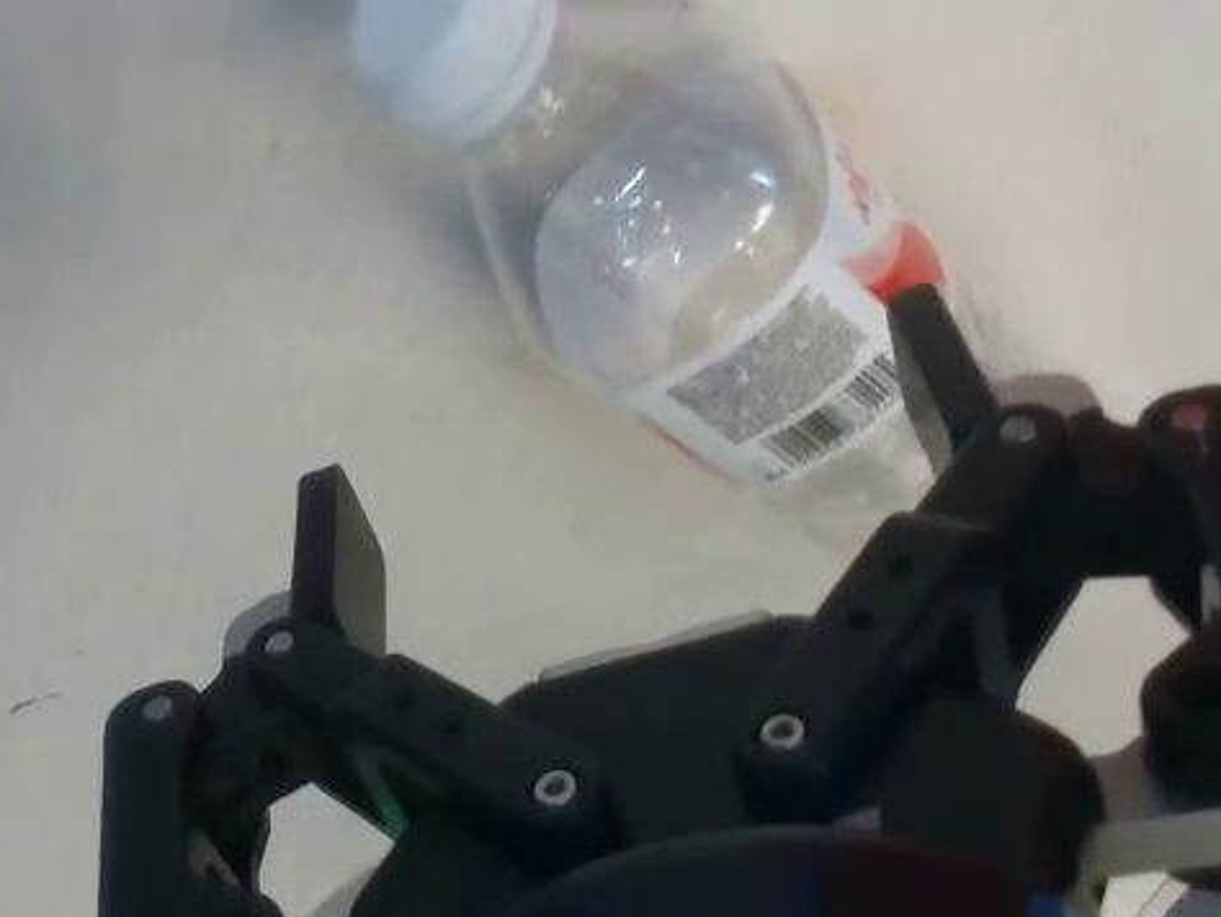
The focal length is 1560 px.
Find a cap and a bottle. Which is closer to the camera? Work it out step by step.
Cap: pixel (452, 60), depth ≈ 24.5 cm
Bottle: pixel (691, 240), depth ≈ 27.1 cm
Compare the depths: 24.5 < 27.1
Closer to the camera: cap
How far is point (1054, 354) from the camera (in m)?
0.40
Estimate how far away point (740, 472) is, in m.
0.32
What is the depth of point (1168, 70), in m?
0.33
